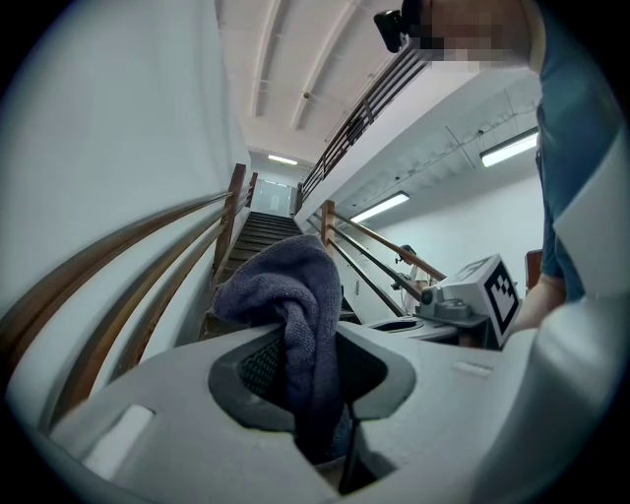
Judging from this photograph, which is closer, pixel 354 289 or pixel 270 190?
pixel 354 289

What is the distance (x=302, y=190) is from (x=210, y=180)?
3.313 meters

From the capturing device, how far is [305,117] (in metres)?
4.067

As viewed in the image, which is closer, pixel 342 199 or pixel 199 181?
pixel 199 181

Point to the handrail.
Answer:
(111, 246)

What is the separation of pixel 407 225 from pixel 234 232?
2831mm

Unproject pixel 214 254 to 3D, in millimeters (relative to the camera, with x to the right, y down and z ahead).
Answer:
(-1173, 43, 1554)

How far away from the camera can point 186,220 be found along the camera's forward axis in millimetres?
777

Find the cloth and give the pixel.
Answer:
[292, 294]

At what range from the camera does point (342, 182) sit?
1841 millimetres

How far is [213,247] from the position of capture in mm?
1495

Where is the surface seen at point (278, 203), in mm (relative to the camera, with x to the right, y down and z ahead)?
(-1478, -1947, 5839)

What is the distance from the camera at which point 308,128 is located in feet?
14.807

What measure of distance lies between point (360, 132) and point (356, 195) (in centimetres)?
100.3

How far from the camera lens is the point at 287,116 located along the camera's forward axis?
160.04 inches

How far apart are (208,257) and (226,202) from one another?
2.428 feet

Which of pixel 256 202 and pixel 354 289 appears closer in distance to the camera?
pixel 354 289

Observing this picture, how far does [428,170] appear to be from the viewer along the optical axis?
1.569 metres

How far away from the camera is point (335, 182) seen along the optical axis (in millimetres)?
2002
